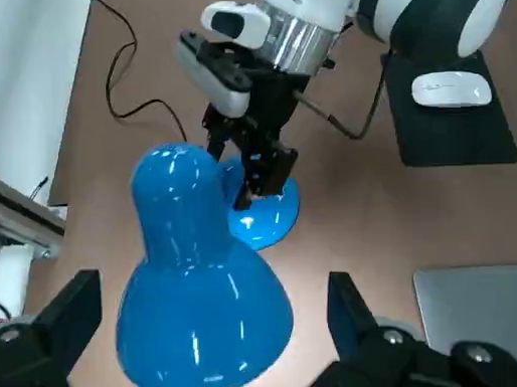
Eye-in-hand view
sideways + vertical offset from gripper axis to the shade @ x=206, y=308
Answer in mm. It's 9 millimeters left and 42 millimeters down.
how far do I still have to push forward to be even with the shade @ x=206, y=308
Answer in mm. 52 millimeters from the fingertips.
